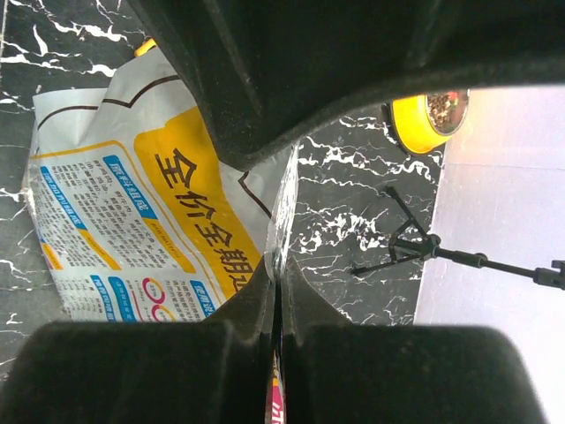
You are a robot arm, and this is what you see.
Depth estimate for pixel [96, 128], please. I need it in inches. 5.8 inches
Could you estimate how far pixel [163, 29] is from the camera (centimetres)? 7.8 centimetres
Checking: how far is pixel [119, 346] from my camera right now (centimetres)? 3.2 centimetres
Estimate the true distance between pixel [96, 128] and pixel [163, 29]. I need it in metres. 0.087 metres
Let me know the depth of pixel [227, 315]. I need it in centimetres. 8.1 centimetres
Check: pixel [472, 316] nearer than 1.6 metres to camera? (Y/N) Y
